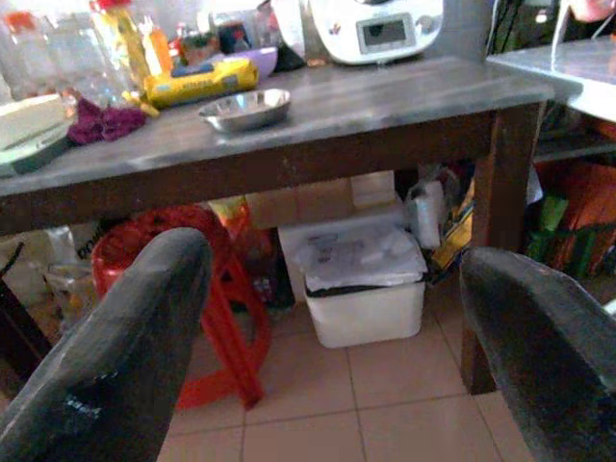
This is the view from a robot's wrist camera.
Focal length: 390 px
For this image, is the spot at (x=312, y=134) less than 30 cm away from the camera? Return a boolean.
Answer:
false
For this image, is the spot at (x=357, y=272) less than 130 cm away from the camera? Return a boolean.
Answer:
true
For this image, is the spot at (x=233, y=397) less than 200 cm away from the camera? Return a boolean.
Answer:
true
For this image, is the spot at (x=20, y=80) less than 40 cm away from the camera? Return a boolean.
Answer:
false
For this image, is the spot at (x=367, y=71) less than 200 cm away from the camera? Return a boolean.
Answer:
true
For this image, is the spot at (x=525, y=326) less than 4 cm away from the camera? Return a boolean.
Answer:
false
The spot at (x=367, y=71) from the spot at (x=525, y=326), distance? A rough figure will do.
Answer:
It comes to 83 cm.
